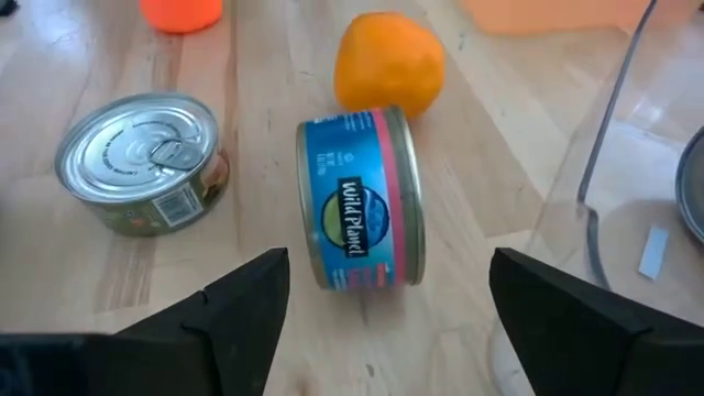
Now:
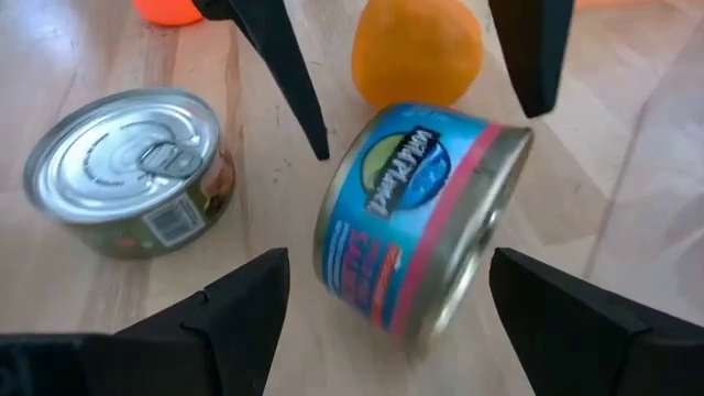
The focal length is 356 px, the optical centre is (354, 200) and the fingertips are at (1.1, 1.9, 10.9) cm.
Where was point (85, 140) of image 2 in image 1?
[104, 135]
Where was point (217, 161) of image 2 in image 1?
[215, 157]
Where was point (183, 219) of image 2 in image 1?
[185, 204]
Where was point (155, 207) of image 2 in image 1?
[163, 193]
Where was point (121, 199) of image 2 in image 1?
[134, 186]
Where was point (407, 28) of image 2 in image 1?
[378, 52]
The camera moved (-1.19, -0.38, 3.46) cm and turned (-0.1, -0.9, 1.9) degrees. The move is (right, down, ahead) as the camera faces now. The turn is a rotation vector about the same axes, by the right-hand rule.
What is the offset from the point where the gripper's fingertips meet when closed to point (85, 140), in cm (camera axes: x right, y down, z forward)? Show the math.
Match in image 1: (104, 135)
Lens distortion: small
Corrected for the turn = (104, 135) rotated by (0.1, 0.9, -1.9) degrees = (110, 143)
Disparity in x = 110 - 85 = 25 px
Pixels from centre = 110 - 354 = -244 px
Depth = (focal length * move right - pixels from centre * move ahead) / disparity = (356 * (-1.19) - (-244) * 3.46) / 25 = (-423.64 - (-844.24)) / 25 = 420.6 / 25 = 16.8 cm
Right of the camera ≈ -12.9 cm
Down from the camera ≈ -2.9 cm
From the fingertips = (right, down, depth) - fingertips = (-12.9, -2.9, 16.8) - (1.1, 1.9, 10.9) = (-14.0, -4.8, 5.9) cm
Would the fingertips close on that exact spot? no
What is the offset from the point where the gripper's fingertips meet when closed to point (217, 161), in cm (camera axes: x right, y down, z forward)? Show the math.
Match in image 1: (215, 157)
Lens distortion: small
Corrected for the turn = (215, 157) rotated by (0.1, 0.9, -1.9) degrees = (220, 161)
Disparity in x = 220 - 217 = 3 px, too small to triangulate
Estimated depth ≈ 16.7 cm
Right of the camera = (x - centre x) * depth / focal length = (217 - 354) * 16.7 / 356 = -6.4 cm
Down from the camera = (y - centre y) * depth / focal length = (161 - 200) * 16.7 / 356 = -1.8 cm
From the fingertips = (right, down, depth) - fingertips = (-6.4, -1.8, 16.7) - (1.1, 1.9, 10.9) = (-7.5, -3.7, 5.8) cm
Would the fingertips close on that exact spot? no
